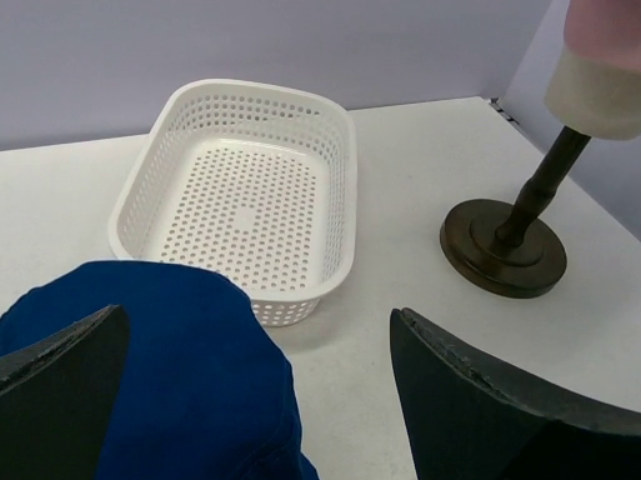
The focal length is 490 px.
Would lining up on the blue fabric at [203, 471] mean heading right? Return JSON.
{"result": false}
